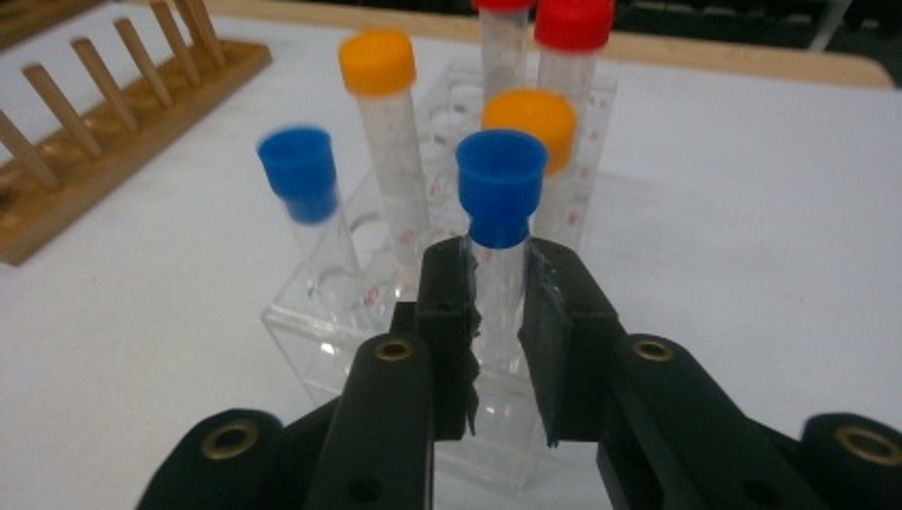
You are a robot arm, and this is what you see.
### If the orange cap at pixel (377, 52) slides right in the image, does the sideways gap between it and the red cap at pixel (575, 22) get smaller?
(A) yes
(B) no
A

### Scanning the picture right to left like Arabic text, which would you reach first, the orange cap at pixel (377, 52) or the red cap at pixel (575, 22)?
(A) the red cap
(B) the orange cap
A

